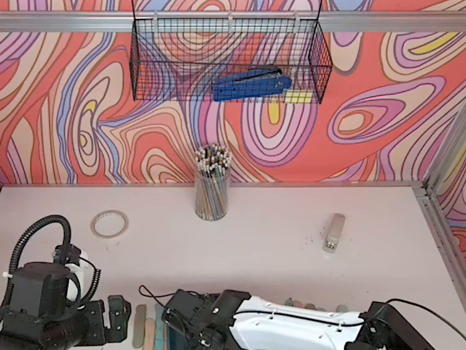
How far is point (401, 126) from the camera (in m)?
1.14
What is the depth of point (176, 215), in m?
1.17
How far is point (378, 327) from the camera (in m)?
0.55
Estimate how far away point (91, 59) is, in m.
1.00
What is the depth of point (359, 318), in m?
0.54
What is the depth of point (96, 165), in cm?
122.1
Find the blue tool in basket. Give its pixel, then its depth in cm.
(255, 82), 83.3 cm
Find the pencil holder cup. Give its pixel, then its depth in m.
(212, 163), 1.025 m
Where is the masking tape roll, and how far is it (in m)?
(105, 211), 1.174 m
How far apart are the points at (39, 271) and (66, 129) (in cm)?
66.5
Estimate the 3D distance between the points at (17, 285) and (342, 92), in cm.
84.9
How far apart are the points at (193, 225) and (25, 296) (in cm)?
66.2
